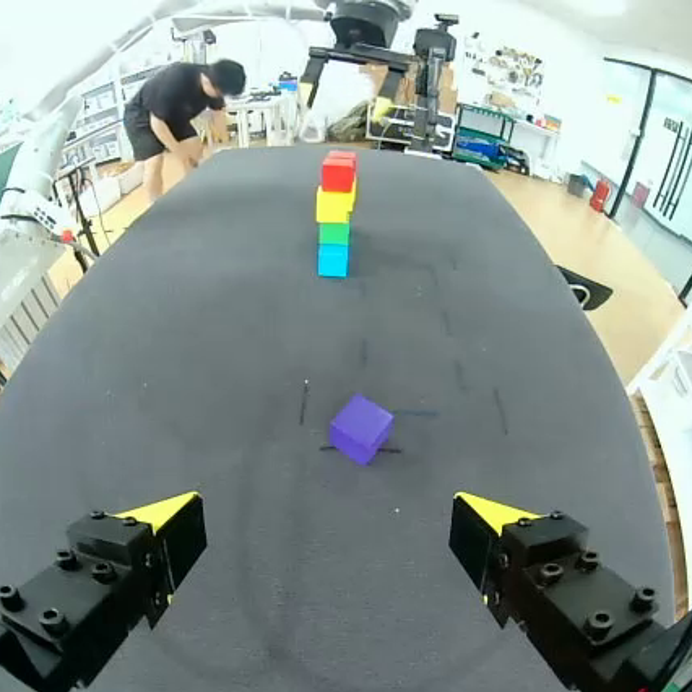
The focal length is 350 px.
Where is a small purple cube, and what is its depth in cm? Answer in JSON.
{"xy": [359, 426], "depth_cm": 21.3}
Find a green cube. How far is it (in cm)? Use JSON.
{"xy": [332, 231], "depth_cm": 32.7}
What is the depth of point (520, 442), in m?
0.241
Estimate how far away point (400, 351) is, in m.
0.295
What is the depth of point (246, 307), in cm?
32.6
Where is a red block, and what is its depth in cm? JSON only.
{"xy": [338, 169], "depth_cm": 28.8}
